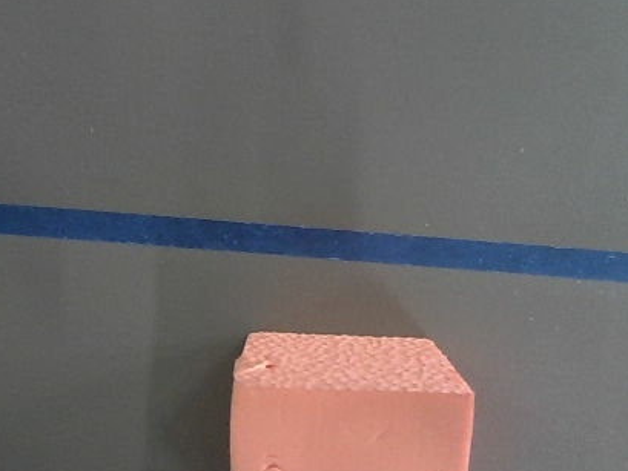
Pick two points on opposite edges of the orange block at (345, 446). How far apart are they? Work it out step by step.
Physical size ~ 5.7 cm
Opposite edges: (230, 442), (468, 452)
Size in pixels = sqrt((468 - 230)**2 + (452 - 442)**2) = 238 px
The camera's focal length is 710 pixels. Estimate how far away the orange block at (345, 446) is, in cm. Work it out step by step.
Depth = focal length * physical size / size in pixels = 710 * 5.7 / 238 = 17.0 cm
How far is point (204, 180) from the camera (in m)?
0.23
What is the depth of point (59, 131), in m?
0.23
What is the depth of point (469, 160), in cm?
23.2
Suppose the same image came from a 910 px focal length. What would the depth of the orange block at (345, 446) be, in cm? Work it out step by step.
Depth = focal length * physical size / size in pixels = 910 * 5.7 / 238 = 21.8 cm
